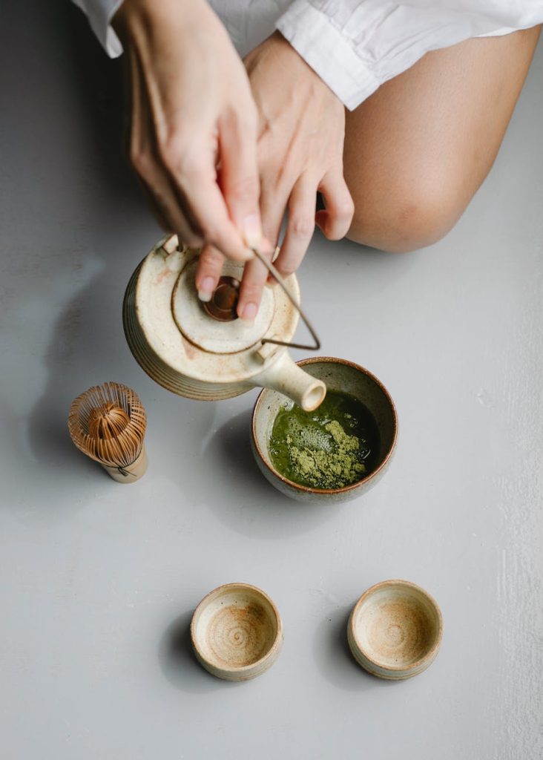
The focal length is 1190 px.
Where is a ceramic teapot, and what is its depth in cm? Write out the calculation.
Pixel: (211, 331)
Opposite edges: (127, 287), (325, 392)
Size in pixels = √((325 - 127)² + (392 - 287)²) = 224 px
Actual size ≈ 16.9 cm
Depth = focal length · actual size / size in pixels = 1190 · 16.9 / 224 = 89.8 cm
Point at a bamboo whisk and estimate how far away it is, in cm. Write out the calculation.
Pixel: (110, 430)
Opposite edges: (91, 387), (133, 480)
Size in pixels = √((133 - 91)² + (480 - 387)²) = 102 px
Actual size ≈ 8.6 cm
Depth = focal length · actual size / size in pixels = 1190 · 8.6 / 102 = 100.3 cm
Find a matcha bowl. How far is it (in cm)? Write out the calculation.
Pixel: (338, 385)
Opposite edges: (268, 479), (385, 388)
Size in pixels = √((385 - 268)² + (479 - 388)²) = 148 px
Actual size ≈ 12.9 cm
Depth = focal length · actual size / size in pixels = 1190 · 12.9 / 148 = 103.7 cm
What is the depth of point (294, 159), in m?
0.896
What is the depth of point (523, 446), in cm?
109.4
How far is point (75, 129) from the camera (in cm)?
122.6
